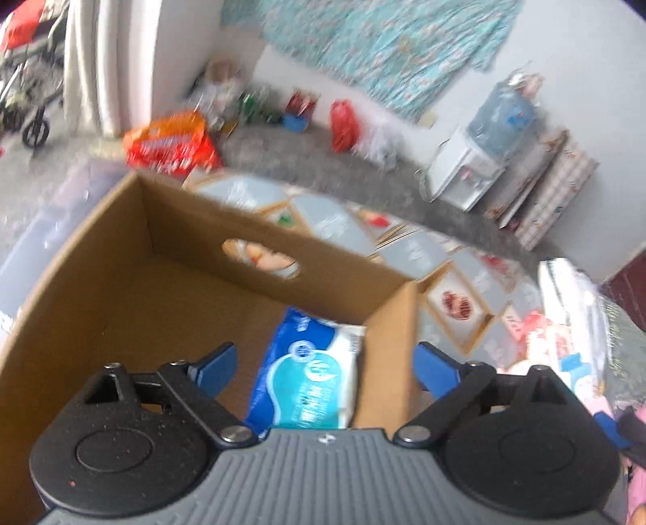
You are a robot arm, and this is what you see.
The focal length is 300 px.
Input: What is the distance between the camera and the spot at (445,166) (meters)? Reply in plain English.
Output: Roughly 1.47 metres from the viewpoint.
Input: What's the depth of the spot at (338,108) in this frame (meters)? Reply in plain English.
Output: Depth: 1.33 metres.
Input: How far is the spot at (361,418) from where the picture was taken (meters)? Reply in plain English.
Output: Maybe 0.25 metres.
